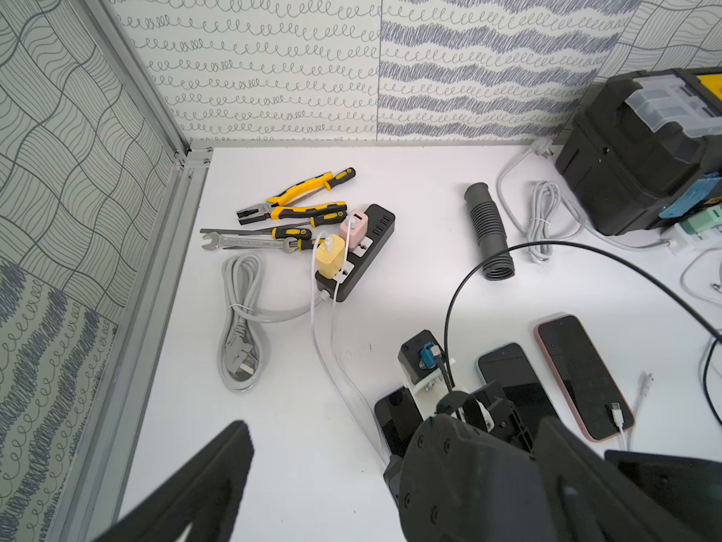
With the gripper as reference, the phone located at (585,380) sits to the right.
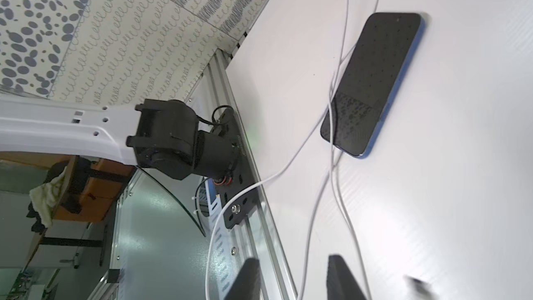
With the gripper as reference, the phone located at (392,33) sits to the right.
